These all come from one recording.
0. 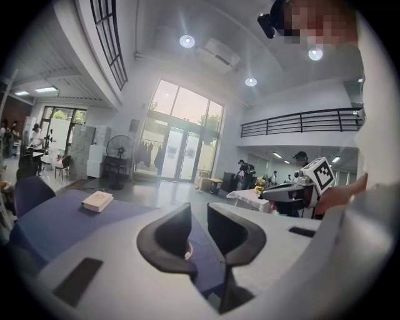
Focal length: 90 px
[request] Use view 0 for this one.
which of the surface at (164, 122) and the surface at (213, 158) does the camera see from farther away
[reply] the surface at (213, 158)
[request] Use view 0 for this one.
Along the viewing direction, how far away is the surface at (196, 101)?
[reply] 419 centimeters
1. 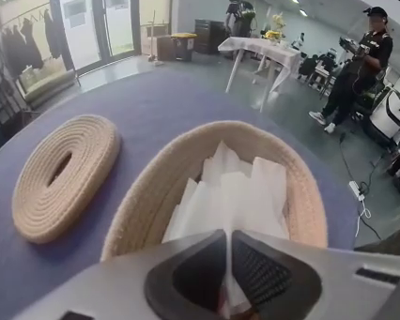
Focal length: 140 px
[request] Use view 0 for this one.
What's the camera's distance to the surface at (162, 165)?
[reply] 371 centimeters
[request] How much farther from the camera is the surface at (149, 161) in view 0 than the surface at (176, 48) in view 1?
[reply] 66 centimeters
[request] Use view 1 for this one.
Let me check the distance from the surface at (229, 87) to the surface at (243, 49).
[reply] 48 centimeters
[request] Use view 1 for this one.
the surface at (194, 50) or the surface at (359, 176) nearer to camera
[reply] the surface at (359, 176)
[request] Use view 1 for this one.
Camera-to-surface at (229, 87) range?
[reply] 150 centimeters
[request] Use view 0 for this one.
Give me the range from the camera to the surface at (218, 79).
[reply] 372 centimeters
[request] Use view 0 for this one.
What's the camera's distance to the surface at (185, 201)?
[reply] 246 centimeters
